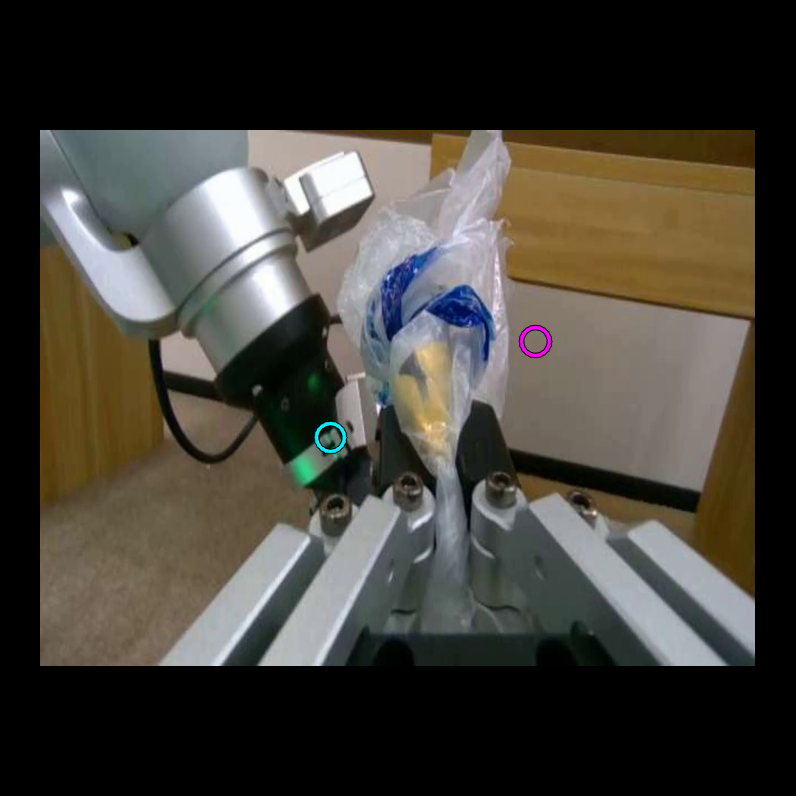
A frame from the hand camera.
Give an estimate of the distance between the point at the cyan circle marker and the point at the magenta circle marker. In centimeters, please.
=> ~91.5 cm
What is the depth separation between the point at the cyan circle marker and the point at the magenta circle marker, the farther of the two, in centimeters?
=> That's about 80.6 cm.
